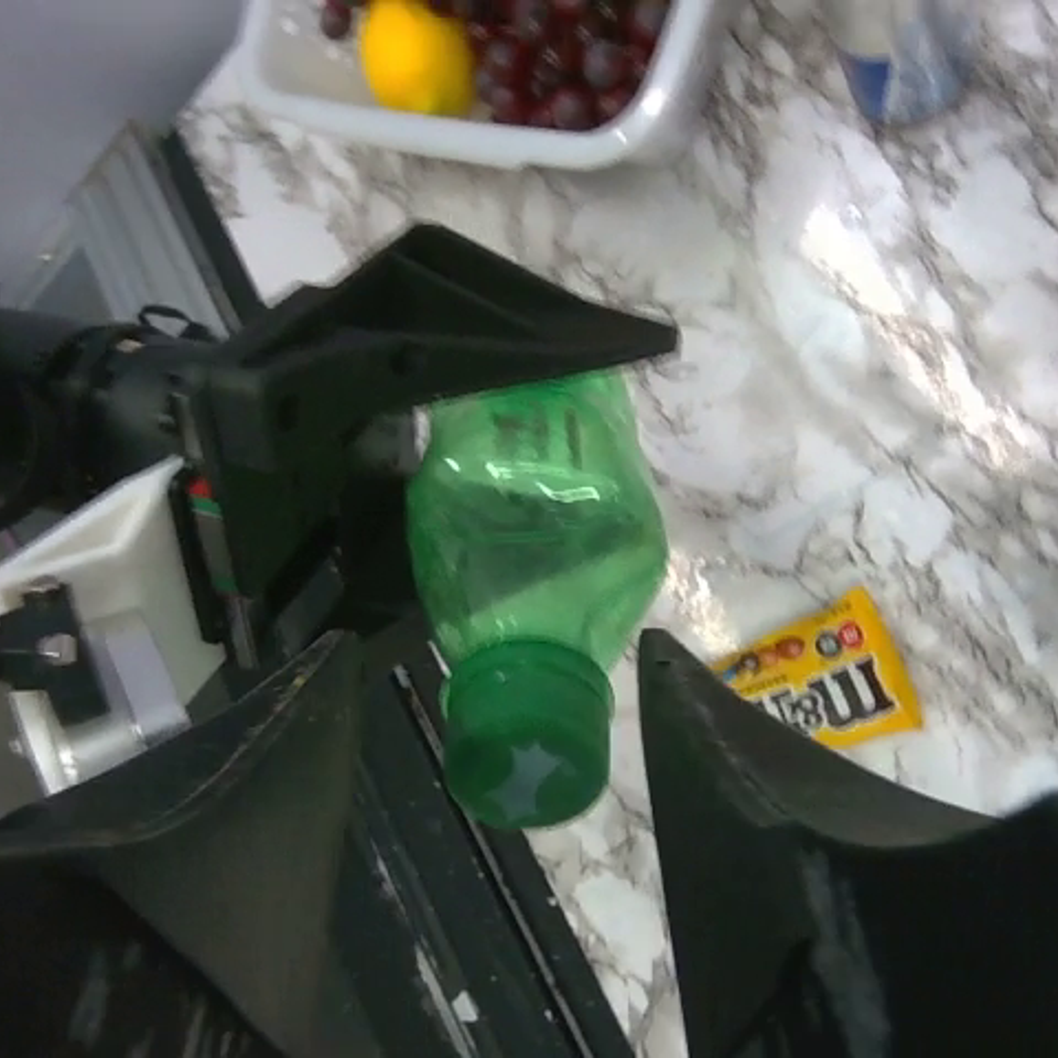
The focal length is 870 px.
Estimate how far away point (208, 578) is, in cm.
20.7
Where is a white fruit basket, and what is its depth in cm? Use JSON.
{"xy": [300, 78], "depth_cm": 47.9}
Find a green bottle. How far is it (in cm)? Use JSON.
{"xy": [536, 530], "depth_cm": 18.4}
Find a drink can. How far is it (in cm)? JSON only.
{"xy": [904, 49], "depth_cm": 33.2}
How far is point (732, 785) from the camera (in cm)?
8.2
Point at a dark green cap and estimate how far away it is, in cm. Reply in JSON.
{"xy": [525, 699], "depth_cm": 15.2}
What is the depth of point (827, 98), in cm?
41.2
